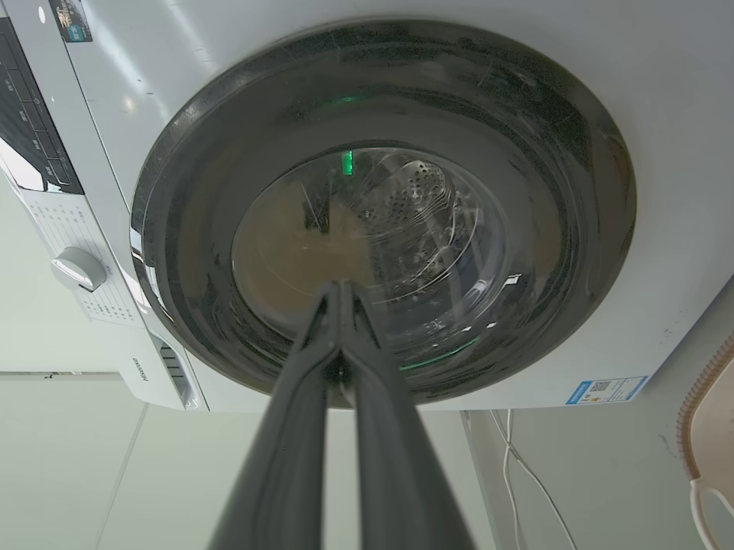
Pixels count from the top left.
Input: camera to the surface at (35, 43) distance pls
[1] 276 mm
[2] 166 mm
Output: 1
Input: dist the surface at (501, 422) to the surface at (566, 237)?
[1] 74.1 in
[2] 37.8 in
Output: 2
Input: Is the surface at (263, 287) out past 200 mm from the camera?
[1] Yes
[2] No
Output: 1
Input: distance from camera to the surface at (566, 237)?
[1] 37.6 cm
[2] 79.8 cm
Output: 1
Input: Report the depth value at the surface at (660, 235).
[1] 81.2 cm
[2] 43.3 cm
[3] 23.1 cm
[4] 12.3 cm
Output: 2
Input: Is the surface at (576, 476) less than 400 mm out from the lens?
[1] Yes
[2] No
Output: 2
